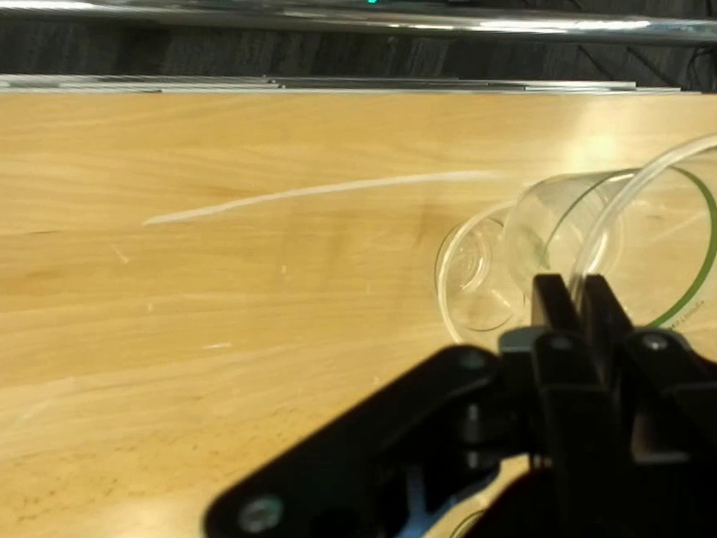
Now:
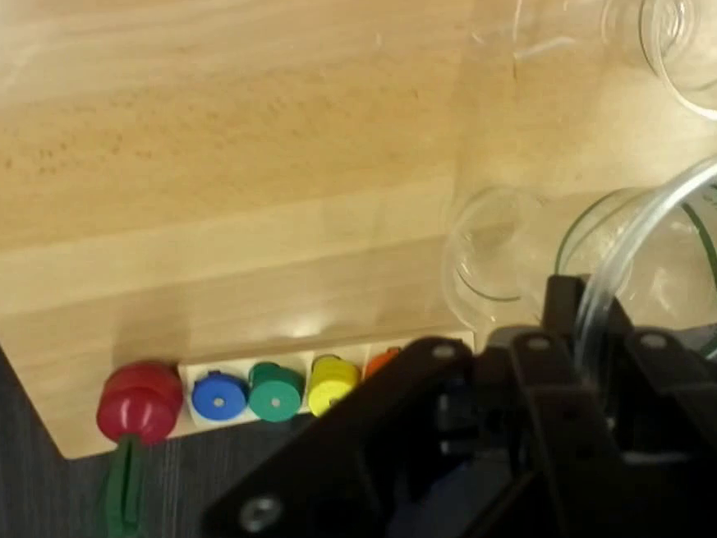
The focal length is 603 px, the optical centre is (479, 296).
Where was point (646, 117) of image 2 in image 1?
hidden
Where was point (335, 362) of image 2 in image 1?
out of view
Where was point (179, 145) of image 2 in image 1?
[175, 481]
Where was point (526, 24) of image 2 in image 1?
hidden
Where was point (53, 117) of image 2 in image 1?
[49, 466]
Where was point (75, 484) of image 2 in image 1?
out of view
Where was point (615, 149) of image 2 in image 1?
hidden
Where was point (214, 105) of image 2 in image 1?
[218, 443]
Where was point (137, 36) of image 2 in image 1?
[155, 388]
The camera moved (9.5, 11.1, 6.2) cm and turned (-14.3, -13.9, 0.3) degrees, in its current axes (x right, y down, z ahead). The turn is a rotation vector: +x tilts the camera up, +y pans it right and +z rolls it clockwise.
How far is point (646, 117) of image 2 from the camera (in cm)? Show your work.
Match in image 1: hidden, so can't triangulate
Depth by eye: about 42.8 cm
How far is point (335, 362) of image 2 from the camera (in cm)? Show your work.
Match in image 1: out of view, so can't triangulate
Depth by eye: about 44.9 cm
